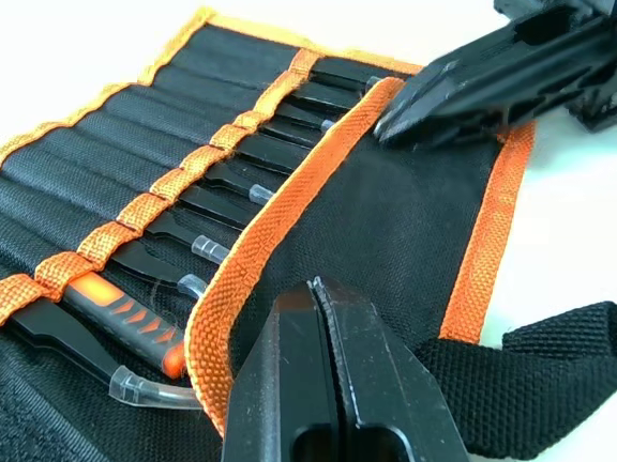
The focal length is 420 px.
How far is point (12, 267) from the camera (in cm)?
10.3
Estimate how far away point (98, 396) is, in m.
0.083
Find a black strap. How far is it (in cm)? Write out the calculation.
Pixel: (532, 360)
Edge pixels: (515, 329), (541, 452)
Size in the image = √((541 - 515)² + (452 - 329)²) = 126 px
True size ≈ 2.7 cm
Distance from the camera = focal length · true size / size in the image = 420 · 2.7 / 126 = 9.0 cm
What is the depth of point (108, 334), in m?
0.091
